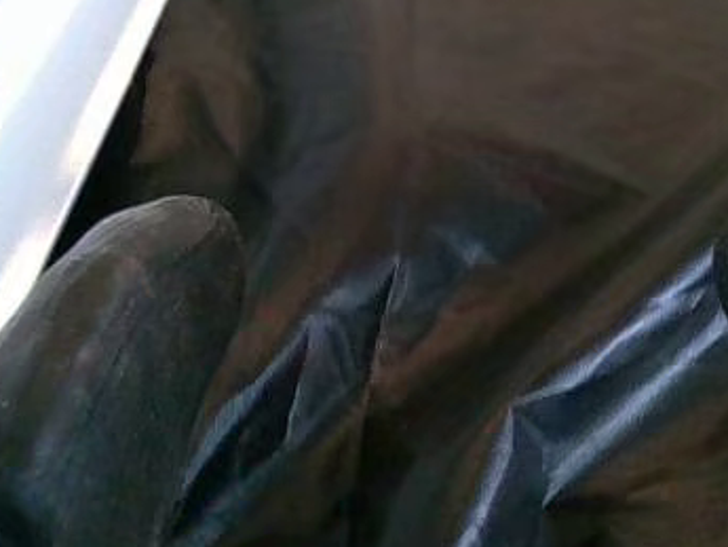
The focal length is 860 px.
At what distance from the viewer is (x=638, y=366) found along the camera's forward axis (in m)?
0.231

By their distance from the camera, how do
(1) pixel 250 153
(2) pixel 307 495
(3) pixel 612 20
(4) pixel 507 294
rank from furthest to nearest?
(3) pixel 612 20, (1) pixel 250 153, (4) pixel 507 294, (2) pixel 307 495

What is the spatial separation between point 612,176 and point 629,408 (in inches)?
3.74

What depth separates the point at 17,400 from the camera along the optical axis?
0.208 ft

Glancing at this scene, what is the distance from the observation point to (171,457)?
8.1 centimetres

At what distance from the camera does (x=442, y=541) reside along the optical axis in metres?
0.200

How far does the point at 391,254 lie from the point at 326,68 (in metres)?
0.110

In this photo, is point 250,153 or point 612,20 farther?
point 612,20

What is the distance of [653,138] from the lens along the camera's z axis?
30.2 cm

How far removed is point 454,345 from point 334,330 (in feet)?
0.111

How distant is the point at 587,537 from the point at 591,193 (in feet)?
0.396

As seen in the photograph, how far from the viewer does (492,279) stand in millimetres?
257

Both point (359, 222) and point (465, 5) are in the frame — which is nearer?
point (359, 222)

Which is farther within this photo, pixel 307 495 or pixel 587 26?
pixel 587 26

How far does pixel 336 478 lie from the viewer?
0.214 m

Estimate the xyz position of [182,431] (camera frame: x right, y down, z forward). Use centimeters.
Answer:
(-1.7, 1.5, 8.4)

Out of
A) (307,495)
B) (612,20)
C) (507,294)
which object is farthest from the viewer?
(612,20)

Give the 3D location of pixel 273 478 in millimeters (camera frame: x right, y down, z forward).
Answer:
(-21, 49, 215)

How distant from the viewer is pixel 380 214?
0.279 meters

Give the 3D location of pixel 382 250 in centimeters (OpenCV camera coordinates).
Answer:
(0.7, -0.8, 26.8)

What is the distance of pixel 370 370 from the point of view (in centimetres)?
23.6

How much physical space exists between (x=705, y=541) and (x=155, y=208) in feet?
0.529

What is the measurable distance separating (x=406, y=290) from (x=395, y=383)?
33 millimetres
